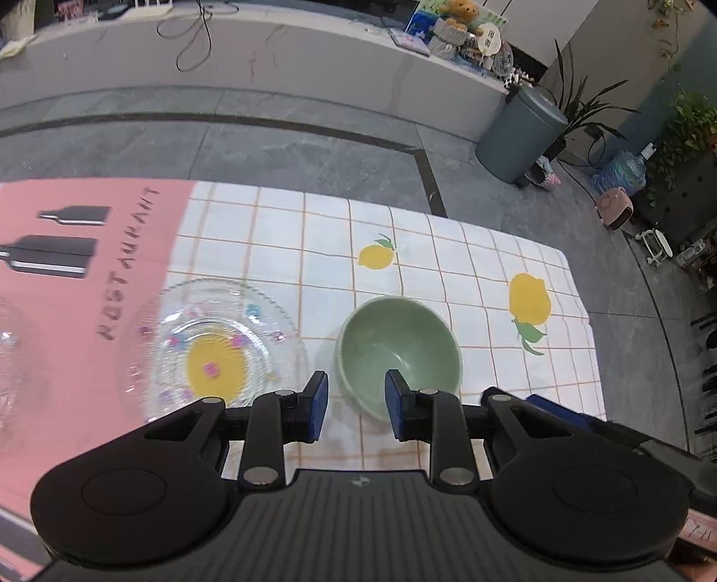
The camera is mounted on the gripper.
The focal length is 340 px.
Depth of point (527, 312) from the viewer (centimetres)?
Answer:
roughly 37.2 centimetres
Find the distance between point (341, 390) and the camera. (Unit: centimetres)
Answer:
roughly 26.1 centimetres
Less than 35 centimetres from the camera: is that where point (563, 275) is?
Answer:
no
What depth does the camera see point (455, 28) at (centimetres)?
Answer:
roughly 93.5 centimetres
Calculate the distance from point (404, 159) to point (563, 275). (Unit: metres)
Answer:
roughly 0.817 metres
